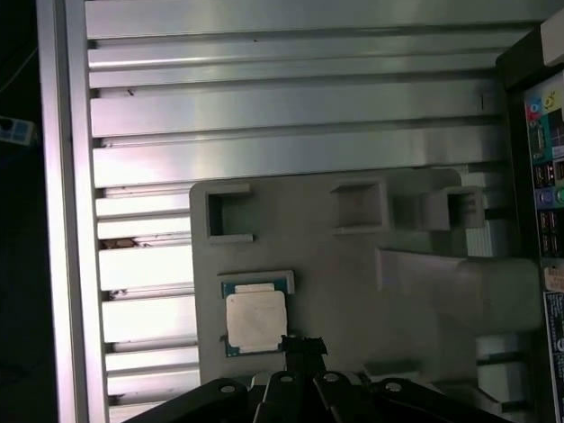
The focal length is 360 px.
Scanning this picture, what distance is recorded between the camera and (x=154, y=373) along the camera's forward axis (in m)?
0.27

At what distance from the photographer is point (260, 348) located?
0.840 feet

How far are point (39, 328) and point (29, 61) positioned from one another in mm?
807

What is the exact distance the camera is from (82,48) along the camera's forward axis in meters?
0.28

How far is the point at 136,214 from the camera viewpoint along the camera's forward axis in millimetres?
276

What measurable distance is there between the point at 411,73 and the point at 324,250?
0.17 meters

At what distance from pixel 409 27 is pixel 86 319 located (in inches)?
13.77

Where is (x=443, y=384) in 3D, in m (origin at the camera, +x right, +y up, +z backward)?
(0.127, -0.136, -0.275)

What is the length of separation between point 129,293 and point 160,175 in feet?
0.31

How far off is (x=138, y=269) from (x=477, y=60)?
0.33 meters

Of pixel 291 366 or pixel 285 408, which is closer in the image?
pixel 285 408

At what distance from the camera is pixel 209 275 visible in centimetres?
26.9

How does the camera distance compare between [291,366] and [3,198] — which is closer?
[291,366]

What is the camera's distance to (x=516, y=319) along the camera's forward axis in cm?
14.0

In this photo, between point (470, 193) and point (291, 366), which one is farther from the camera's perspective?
point (470, 193)

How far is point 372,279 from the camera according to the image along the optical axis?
27.7 centimetres

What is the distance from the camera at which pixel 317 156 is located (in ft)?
0.94

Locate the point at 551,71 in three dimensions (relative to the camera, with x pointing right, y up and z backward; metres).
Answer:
(0.190, 0.098, -0.249)

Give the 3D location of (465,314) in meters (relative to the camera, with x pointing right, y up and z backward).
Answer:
(0.077, -0.043, -0.148)

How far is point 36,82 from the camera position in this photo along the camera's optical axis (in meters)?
1.07

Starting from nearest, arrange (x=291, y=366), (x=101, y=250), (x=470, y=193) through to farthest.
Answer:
(x=291, y=366) < (x=470, y=193) < (x=101, y=250)

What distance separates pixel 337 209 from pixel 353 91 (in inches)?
3.87

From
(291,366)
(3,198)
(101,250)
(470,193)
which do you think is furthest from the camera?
(3,198)
